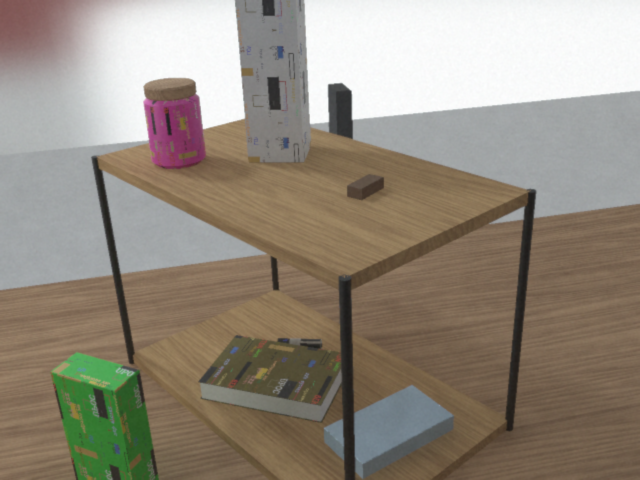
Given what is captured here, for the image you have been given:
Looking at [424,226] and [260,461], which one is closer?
[424,226]

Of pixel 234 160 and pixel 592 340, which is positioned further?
pixel 592 340

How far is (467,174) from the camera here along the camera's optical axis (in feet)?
2.69

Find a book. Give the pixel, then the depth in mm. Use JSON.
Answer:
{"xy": [274, 378], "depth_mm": 947}

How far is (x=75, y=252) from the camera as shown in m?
3.39

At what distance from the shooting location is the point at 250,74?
2.750 feet

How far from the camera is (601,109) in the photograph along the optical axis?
17.278ft

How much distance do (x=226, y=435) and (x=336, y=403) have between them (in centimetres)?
14.9

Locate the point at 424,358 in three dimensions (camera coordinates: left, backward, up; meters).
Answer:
(-0.154, -1.050, -0.175)

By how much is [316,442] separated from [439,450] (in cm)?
14.9

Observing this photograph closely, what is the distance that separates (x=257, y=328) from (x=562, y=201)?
2.96 meters

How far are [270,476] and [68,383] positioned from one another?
25.5 cm

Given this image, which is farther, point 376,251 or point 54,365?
point 54,365

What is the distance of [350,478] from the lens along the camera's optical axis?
0.69m

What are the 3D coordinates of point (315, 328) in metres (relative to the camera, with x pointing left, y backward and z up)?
(0.007, -1.107, -0.138)

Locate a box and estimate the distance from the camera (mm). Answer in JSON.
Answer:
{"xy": [391, 429], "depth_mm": 854}

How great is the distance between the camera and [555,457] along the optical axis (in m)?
0.85

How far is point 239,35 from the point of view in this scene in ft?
2.69

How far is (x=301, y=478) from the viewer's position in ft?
2.69
